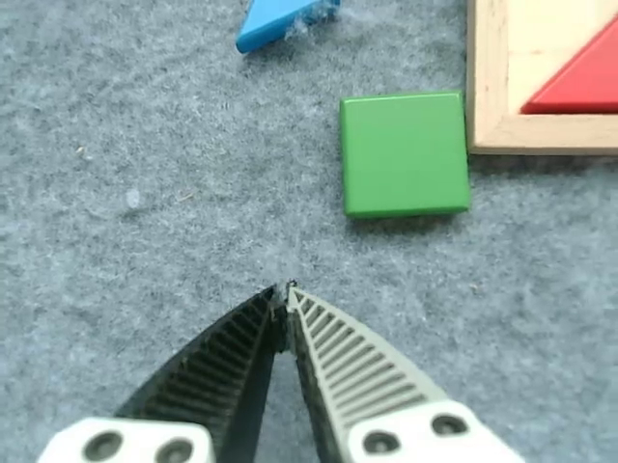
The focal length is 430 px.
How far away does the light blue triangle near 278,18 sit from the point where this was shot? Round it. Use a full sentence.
The distance between the lens and the light blue triangle near 278,18 is 13 centimeters.

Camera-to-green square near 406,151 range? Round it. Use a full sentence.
The camera sees the green square near 406,151 at a depth of 13 centimeters.

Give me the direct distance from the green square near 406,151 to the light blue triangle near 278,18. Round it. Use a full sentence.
The green square near 406,151 and the light blue triangle near 278,18 sit about 6 centimeters from each other.

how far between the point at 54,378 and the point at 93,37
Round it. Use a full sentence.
From the point at 54,378 to the point at 93,37 it is 11 centimeters.

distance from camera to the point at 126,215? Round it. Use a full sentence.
The range from the camera to the point at 126,215 is 14 centimeters.

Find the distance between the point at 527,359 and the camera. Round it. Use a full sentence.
In this image, the depth of the point at 527,359 is roughly 13 centimeters.

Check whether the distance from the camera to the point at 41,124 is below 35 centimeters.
Yes

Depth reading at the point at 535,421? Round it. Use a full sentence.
The scene depth at the point at 535,421 is 13 centimeters.

